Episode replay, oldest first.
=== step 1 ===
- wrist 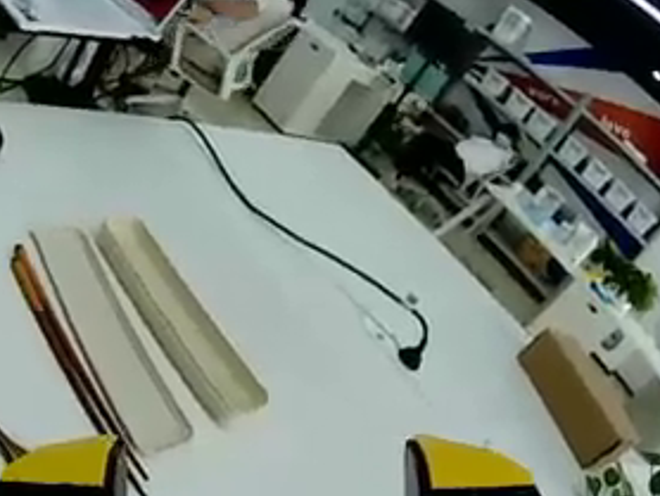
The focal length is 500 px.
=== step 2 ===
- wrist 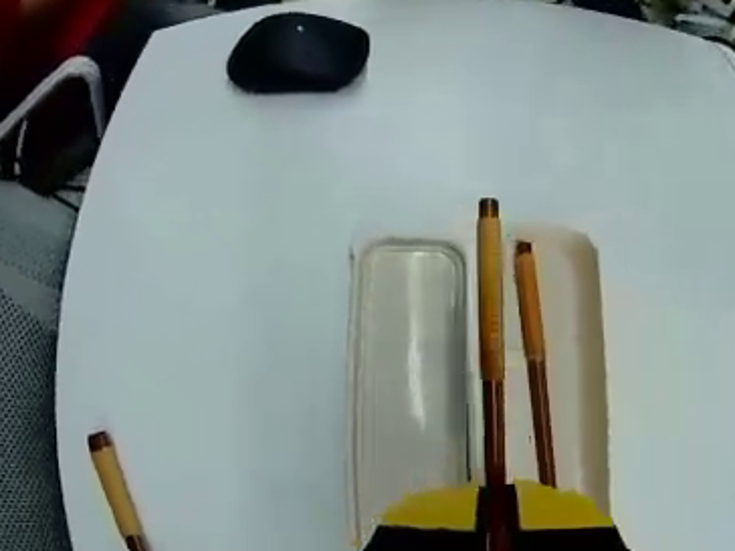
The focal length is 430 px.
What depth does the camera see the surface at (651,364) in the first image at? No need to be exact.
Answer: 9 ft
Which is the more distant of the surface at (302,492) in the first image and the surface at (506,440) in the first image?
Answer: the surface at (506,440) in the first image
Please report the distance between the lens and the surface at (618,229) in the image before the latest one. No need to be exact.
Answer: 16 ft
